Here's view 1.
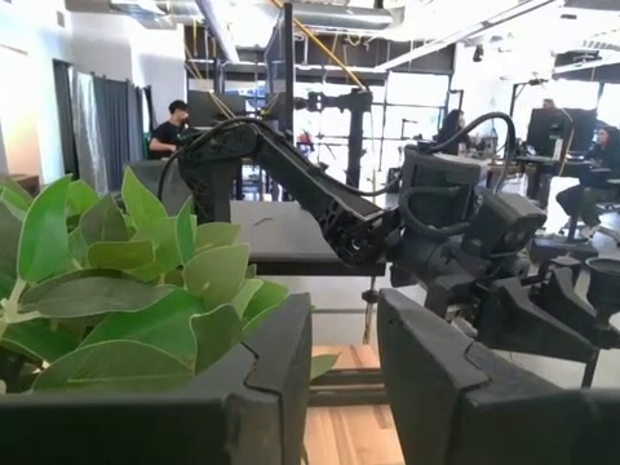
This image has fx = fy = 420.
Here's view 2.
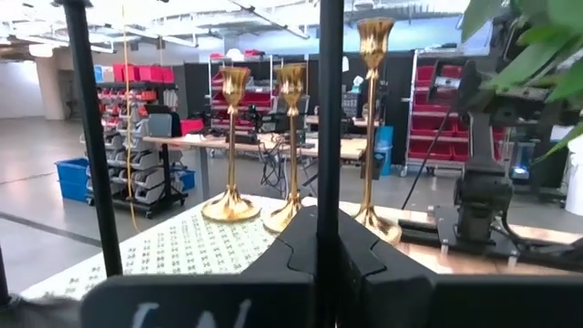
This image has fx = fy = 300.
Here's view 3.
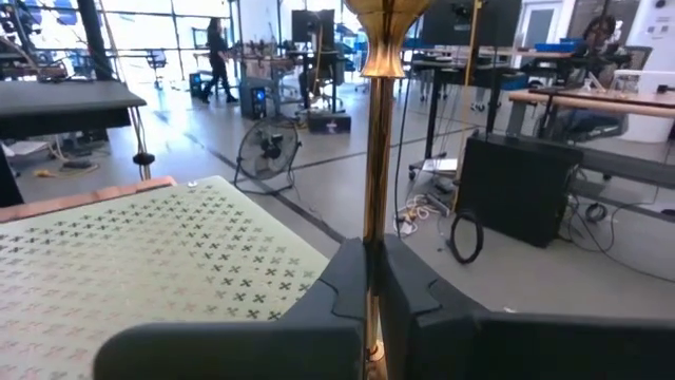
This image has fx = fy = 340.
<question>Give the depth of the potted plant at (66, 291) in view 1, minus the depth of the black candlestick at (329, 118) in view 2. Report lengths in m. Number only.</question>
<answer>0.037</answer>
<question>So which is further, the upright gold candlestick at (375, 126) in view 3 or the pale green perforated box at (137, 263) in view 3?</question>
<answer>pale green perforated box</answer>
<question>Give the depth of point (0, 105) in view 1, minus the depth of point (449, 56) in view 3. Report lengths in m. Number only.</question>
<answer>2.442</answer>
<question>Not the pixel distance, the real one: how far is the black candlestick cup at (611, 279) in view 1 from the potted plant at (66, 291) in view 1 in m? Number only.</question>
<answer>0.307</answer>
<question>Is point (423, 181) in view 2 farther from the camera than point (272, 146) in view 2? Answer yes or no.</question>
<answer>yes</answer>
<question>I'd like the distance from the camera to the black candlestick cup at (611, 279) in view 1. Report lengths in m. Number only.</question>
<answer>0.271</answer>
